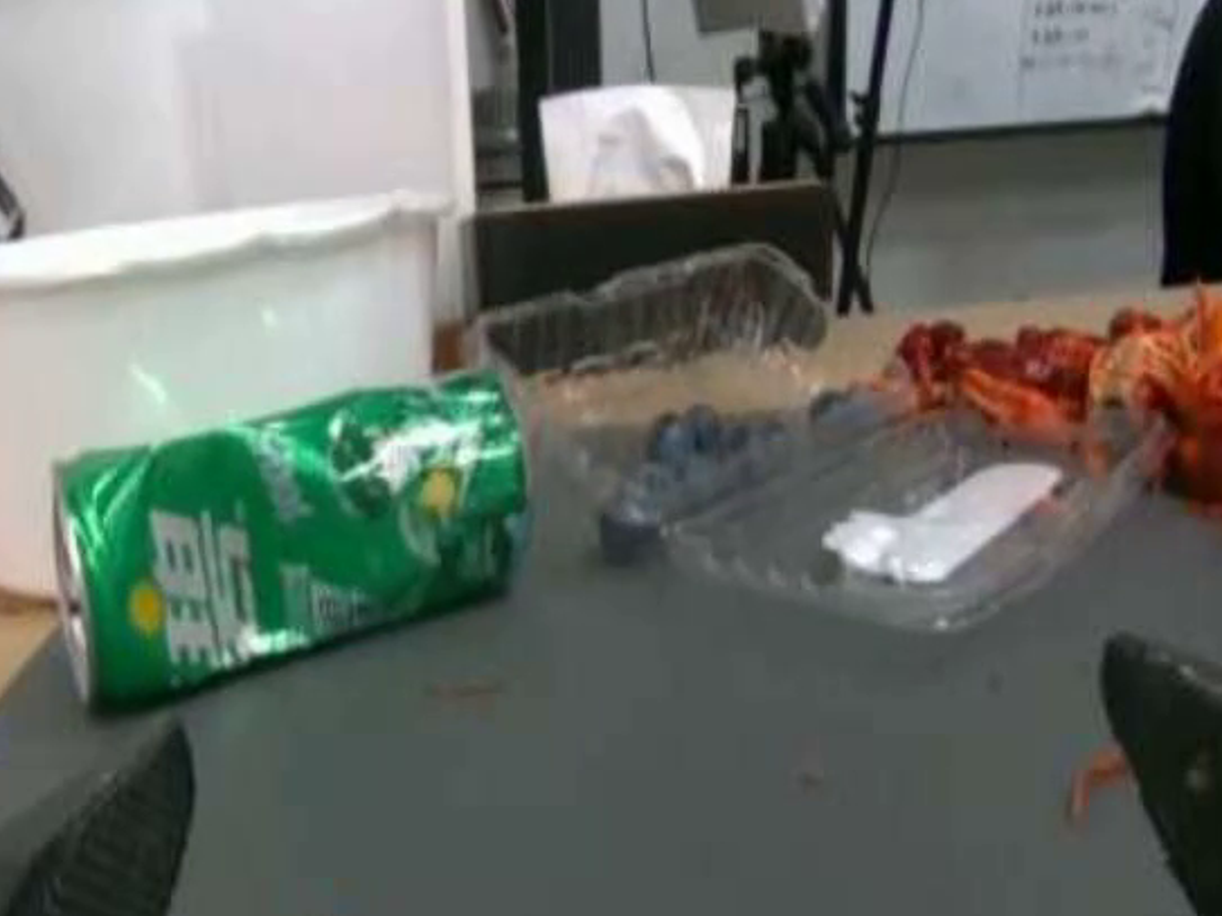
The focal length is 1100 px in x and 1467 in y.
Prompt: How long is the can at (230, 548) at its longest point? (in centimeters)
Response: About 14.4 centimeters

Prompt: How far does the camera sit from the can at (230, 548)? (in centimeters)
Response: About 32.6 centimeters

